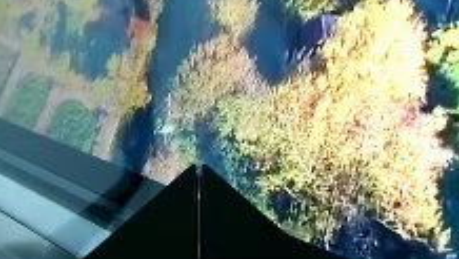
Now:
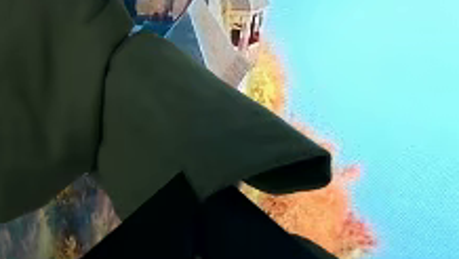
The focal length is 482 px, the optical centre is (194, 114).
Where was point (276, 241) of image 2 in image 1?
on the gripper
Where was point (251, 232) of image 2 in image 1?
on the gripper
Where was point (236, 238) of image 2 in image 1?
on the gripper
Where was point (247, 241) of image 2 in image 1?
on the gripper
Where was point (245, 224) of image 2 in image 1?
on the gripper
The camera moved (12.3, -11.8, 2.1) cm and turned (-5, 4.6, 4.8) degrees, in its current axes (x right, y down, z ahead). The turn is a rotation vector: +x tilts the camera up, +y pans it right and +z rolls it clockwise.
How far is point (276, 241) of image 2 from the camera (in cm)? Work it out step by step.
Match in image 1: it moves with the camera, so can't triangulate
Depth by eye: about 13.2 cm
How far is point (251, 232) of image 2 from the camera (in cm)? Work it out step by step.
Match in image 1: it moves with the camera, so can't triangulate
Depth by eye: about 13.6 cm
